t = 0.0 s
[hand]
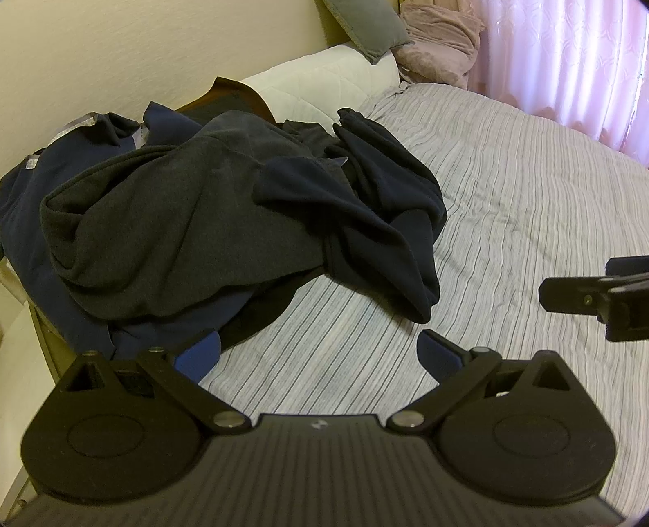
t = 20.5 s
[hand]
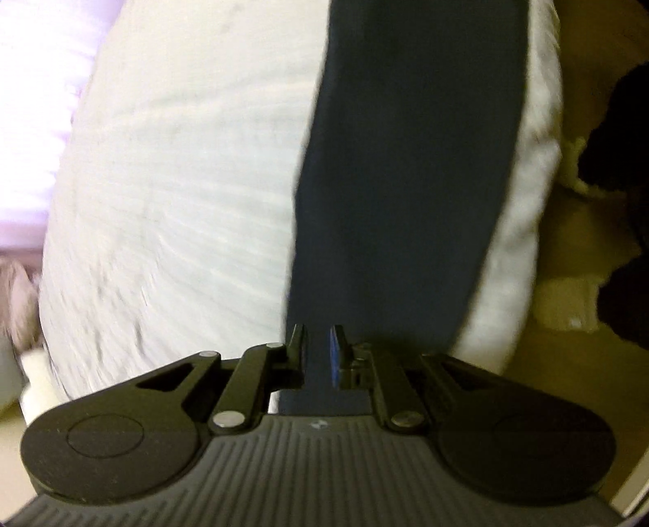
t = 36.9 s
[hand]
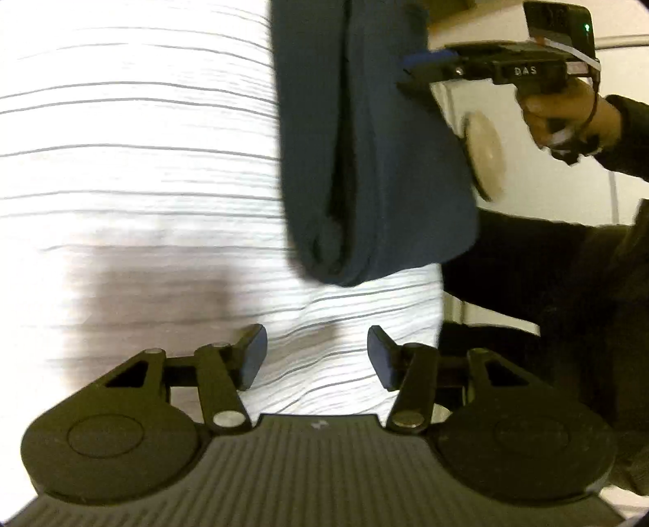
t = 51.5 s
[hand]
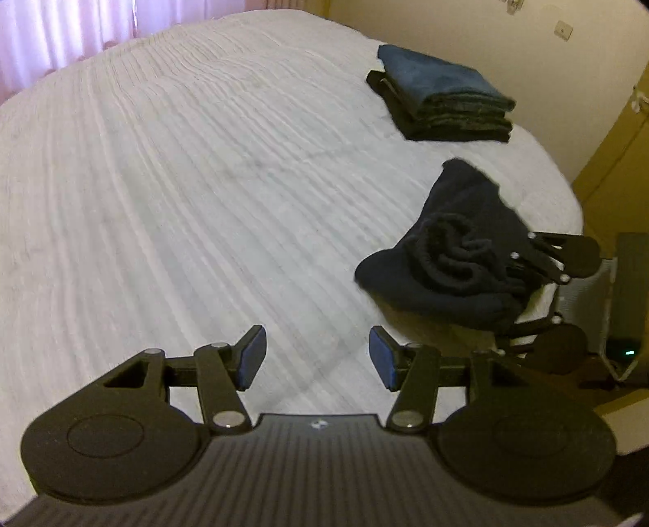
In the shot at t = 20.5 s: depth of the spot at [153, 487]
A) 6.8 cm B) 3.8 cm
B) 3.8 cm
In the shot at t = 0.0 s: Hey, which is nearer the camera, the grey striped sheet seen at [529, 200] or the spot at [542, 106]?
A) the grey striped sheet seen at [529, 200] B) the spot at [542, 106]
A) the grey striped sheet seen at [529, 200]
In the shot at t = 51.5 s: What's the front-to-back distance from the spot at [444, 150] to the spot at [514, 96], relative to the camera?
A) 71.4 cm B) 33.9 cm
A) 71.4 cm
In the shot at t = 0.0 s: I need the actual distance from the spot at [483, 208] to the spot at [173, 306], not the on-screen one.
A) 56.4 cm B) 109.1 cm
A) 56.4 cm
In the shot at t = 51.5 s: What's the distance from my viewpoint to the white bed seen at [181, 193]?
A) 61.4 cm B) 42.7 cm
B) 42.7 cm
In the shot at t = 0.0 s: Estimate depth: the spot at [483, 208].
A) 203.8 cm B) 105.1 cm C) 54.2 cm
C) 54.2 cm
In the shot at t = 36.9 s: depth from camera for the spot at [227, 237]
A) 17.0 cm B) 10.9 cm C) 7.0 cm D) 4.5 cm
A) 17.0 cm
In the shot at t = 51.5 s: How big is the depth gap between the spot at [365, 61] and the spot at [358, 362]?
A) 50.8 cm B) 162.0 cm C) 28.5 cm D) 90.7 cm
A) 50.8 cm
